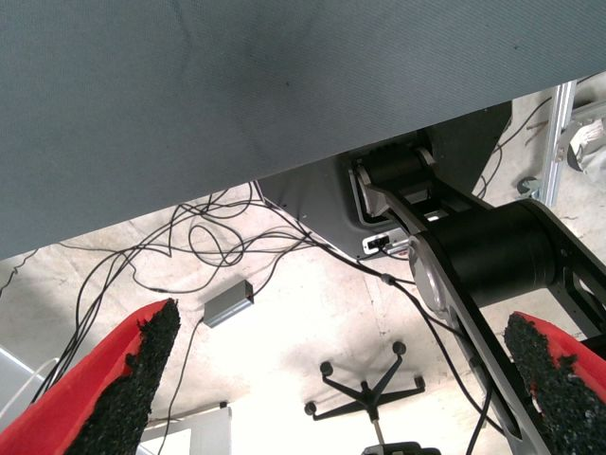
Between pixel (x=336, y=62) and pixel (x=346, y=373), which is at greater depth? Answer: Pixel (x=346, y=373)
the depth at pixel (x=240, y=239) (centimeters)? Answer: Approximately 132.3cm
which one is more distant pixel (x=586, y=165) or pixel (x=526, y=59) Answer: Pixel (x=586, y=165)
